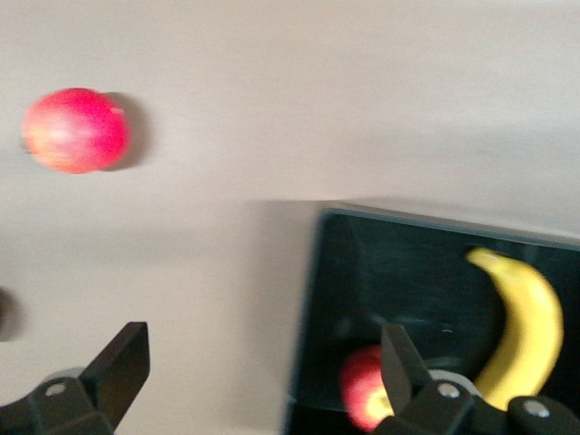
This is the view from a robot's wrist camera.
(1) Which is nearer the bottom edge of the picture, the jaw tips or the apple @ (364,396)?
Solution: The apple @ (364,396) is closer to the bottom edge than the jaw tips.
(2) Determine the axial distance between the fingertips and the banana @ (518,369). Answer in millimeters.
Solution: I'd say 194 millimeters.
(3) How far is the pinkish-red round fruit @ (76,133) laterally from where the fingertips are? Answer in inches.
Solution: 6.4 inches to the left, more or less.
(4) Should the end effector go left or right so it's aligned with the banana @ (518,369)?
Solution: For the banana @ (518,369), it's right.
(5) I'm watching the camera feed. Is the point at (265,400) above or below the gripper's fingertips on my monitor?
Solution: In the camera image, the point at (265,400) is below the gripper's fingertips.
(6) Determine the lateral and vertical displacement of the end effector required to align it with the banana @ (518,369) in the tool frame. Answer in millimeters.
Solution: You'd move 224 millimeters to the right and 119 millimeters down.
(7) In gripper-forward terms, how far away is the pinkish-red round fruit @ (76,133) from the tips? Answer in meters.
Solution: 0.161 meters forward.
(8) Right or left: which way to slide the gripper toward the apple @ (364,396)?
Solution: Right, that's it.
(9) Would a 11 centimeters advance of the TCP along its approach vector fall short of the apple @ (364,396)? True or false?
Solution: True.
